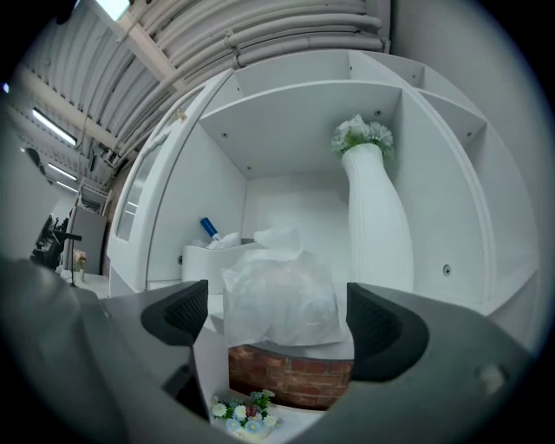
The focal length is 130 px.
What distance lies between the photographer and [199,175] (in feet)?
0.75

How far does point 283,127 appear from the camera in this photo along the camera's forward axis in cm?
22.7

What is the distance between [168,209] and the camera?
169 millimetres

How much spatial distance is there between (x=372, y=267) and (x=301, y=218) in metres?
0.22

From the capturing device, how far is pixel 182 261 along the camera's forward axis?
17.4cm

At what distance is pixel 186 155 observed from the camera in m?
0.20

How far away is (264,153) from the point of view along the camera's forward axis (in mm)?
301

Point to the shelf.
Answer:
(303, 352)

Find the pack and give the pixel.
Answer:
(283,291)

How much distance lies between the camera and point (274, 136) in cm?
25.2

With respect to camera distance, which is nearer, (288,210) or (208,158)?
(208,158)

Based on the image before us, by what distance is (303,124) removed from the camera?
21.7 cm

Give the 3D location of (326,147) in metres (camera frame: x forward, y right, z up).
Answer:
(0.265, 0.115, 0.165)

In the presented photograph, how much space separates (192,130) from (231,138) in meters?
0.09

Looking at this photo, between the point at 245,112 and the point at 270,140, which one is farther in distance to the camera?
the point at 270,140

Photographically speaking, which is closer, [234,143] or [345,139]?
[345,139]

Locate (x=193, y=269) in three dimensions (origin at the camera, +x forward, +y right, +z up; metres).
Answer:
(0.156, -0.112, -0.067)

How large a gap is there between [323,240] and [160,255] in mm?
321

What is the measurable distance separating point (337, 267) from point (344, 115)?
313 mm
